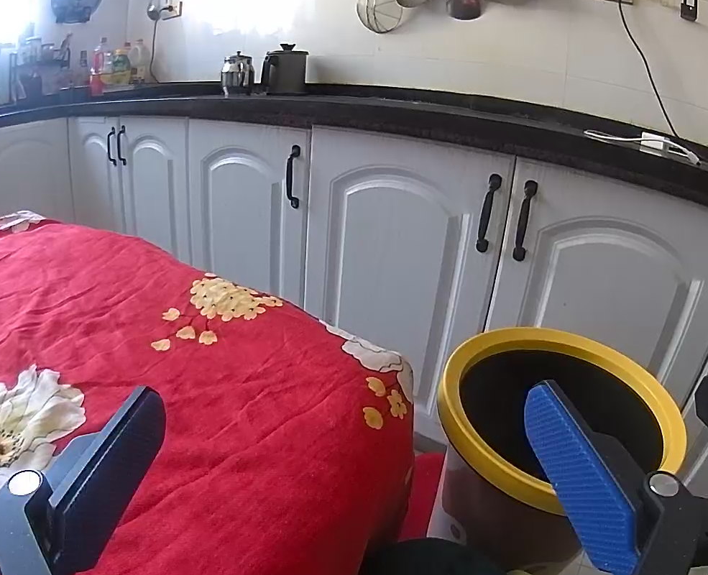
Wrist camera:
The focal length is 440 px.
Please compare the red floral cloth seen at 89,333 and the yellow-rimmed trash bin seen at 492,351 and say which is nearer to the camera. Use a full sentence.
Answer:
In the comparison between the red floral cloth seen at 89,333 and the yellow-rimmed trash bin seen at 492,351, the closer to the camera is the red floral cloth.
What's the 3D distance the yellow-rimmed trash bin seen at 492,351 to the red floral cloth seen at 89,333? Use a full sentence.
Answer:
distance from the yellow-rimmed trash bin seen at 492,351 to the red floral cloth seen at 89,333 is roughly 41.6 cm
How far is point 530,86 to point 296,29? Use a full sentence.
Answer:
The distance of point 530,86 from point 296,29 is about 83.3 cm.
